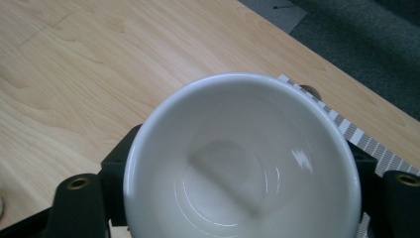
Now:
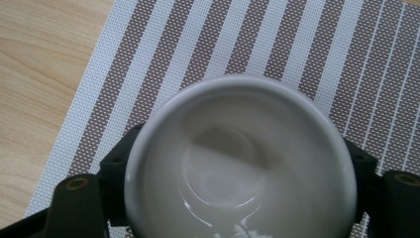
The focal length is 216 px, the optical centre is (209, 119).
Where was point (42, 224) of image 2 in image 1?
on the gripper
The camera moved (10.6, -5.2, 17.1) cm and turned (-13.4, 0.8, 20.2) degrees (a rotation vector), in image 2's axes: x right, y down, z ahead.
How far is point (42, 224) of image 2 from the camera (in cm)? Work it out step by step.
In image 1: it moves with the camera, so can't triangulate
Depth ≈ 6.1 cm
